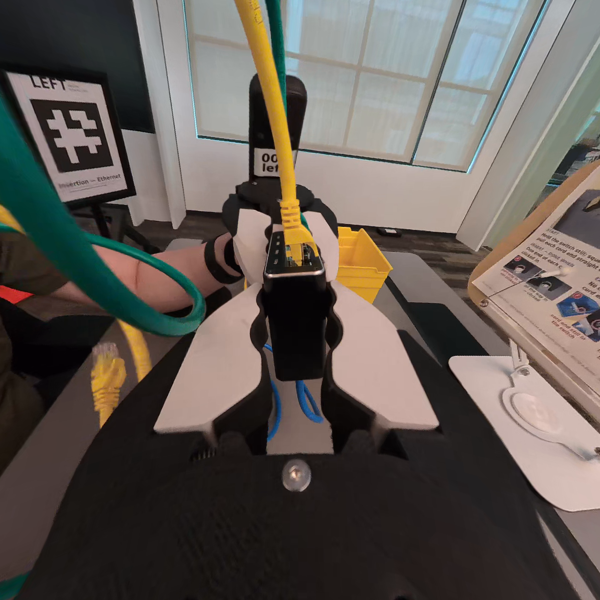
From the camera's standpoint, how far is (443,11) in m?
2.13

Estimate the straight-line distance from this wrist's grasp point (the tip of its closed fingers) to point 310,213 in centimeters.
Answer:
10.5

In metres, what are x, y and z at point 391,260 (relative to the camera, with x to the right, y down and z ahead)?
(0.277, -0.119, 0.765)

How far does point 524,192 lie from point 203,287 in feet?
12.21

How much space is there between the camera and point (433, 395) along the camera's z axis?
7.1 centimetres

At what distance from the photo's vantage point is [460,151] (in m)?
2.78

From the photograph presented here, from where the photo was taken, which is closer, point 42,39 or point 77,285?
point 77,285

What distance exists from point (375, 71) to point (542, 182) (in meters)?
2.06

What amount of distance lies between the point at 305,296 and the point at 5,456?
47.9 cm

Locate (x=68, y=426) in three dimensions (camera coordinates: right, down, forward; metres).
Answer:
(-0.274, 0.150, 0.299)

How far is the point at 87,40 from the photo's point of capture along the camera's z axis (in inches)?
37.96

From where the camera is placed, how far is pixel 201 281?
365 mm

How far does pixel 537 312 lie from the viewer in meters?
0.31

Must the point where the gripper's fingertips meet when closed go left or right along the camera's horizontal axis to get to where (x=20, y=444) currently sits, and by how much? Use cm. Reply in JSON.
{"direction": "left", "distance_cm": 38.1}

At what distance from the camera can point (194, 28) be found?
2041 millimetres

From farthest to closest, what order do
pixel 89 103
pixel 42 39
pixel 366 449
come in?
pixel 42 39 > pixel 89 103 > pixel 366 449

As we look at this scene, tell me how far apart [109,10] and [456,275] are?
9.130 feet

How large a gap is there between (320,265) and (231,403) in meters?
0.07

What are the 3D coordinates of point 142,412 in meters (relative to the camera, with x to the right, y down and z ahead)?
(-0.041, 0.030, 0.066)

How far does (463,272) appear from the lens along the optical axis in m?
2.49

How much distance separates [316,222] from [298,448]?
26.7 cm

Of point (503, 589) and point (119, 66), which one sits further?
point (119, 66)

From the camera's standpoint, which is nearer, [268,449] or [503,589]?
[503,589]

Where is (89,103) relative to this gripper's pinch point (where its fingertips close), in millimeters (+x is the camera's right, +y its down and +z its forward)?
(-541, -500, 504)

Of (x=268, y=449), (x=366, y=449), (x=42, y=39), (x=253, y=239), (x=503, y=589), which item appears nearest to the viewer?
(x=503, y=589)

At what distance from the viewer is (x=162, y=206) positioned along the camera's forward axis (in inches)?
99.53

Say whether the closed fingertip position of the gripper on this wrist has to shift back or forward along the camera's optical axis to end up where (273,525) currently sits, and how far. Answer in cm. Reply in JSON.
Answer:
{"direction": "back", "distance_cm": 10.2}
